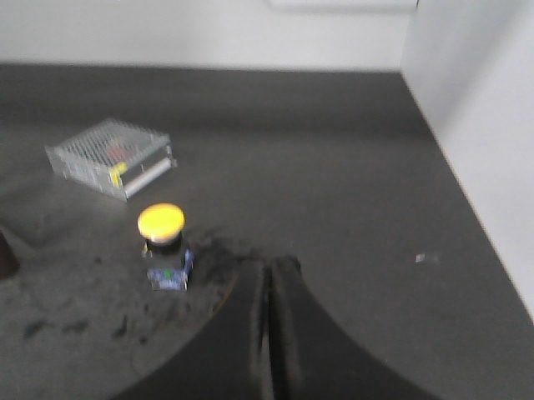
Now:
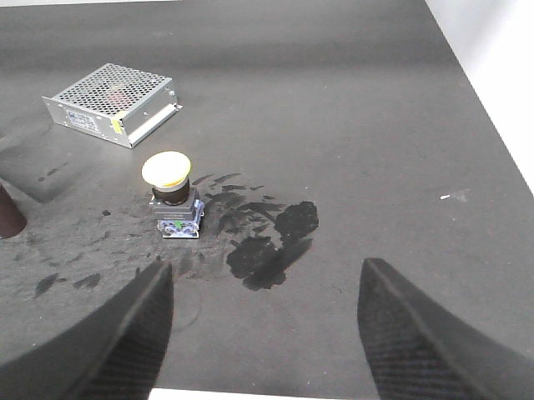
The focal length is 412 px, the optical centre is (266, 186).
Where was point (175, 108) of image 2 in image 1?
[170, 164]
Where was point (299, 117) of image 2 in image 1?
[286, 176]
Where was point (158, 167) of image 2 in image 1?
[154, 218]
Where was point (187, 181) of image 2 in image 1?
[179, 233]
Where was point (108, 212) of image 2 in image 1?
[100, 260]
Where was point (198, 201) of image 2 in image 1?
[188, 252]
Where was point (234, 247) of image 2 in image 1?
[219, 299]
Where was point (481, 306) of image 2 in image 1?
[451, 363]
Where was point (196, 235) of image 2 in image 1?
[184, 285]
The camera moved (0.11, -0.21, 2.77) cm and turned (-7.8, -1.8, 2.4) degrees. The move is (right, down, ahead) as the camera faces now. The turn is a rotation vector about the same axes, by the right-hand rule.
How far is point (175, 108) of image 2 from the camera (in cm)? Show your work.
Same point in image 1: (170, 164)
Lens distortion: small
With the camera's turn undone = (170, 164) rotated by (7.8, 1.8, -2.4) degrees = (180, 111)
Parallax in x = 180 - 175 = 5 px, too small to triangulate
Depth by eye ≈ 52.1 cm
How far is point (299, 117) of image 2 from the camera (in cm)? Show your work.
Same point in image 1: (286, 176)
Lens distortion: small
With the camera's turn undone = (286, 176) rotated by (7.8, 1.8, -2.4) degrees = (298, 118)
Parallax in x = 298 - 299 = -1 px, too small to triangulate
Depth by eye ≈ 50.2 cm
